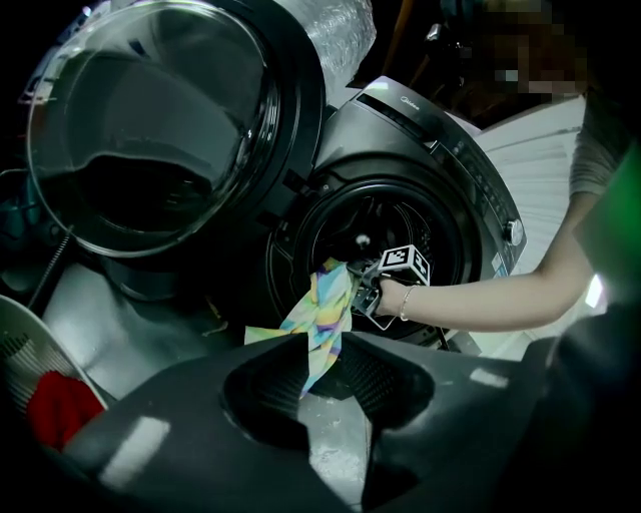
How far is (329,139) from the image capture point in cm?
25.4

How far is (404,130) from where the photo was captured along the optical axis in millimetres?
222

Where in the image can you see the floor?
[336, 452]

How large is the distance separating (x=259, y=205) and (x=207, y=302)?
1.467 feet

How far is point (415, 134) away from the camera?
22.2 centimetres

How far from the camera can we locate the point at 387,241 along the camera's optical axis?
0.713 metres

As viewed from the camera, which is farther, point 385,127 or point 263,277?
point 263,277

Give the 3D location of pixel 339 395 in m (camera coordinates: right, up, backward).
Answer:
(0.059, -0.479, -0.426)

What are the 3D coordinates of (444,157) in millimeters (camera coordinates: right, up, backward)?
(241, 203, -216)

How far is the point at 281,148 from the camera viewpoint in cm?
18.3

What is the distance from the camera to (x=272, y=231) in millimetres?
318

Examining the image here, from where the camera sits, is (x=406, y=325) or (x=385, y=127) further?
(x=406, y=325)

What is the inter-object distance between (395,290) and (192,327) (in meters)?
0.574

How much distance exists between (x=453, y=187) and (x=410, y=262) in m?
0.181

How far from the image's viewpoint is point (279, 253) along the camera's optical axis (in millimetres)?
341

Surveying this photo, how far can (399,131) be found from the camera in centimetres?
22.4

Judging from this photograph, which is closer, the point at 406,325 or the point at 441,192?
the point at 441,192

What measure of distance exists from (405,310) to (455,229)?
8.15 inches
